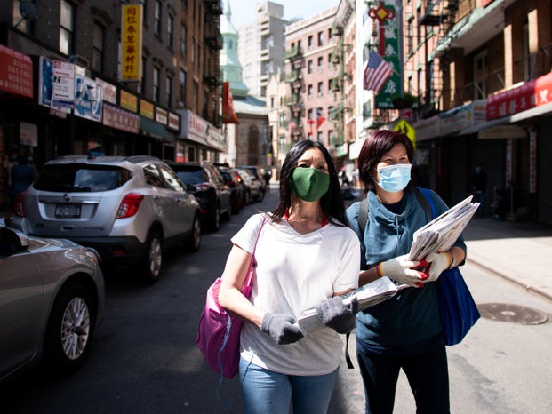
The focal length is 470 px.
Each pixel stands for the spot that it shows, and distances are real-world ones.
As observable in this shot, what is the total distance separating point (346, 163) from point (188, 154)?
28.7 metres

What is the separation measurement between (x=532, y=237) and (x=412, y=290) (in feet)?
38.2

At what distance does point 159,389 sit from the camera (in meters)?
3.80

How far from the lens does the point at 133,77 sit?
20088mm

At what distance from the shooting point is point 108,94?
17.7 meters

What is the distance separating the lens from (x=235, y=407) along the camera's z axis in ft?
11.7

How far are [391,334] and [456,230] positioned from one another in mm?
618

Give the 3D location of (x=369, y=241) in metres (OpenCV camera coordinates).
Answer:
(0.49, 0.18, 2.49)

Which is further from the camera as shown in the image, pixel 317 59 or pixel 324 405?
pixel 317 59

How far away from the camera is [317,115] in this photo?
7121 centimetres

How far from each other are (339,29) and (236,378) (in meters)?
59.9

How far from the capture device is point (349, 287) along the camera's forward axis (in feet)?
6.83

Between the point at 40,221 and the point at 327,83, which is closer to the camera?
the point at 40,221

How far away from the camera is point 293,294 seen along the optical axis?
6.74 ft

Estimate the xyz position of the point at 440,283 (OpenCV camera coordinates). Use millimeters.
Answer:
(877, 410, 2508)

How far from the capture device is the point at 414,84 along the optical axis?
2792cm

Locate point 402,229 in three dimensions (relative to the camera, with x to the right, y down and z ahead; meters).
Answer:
(0.67, 0.12, 2.50)

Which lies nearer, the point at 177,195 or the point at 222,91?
the point at 177,195

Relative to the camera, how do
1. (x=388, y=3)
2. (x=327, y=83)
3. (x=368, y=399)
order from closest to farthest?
(x=368, y=399)
(x=388, y=3)
(x=327, y=83)

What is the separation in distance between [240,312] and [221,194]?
1222cm

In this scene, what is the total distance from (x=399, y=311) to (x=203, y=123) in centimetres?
3436

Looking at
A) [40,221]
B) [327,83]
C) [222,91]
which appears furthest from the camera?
[327,83]

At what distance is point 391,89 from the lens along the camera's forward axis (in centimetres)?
2503
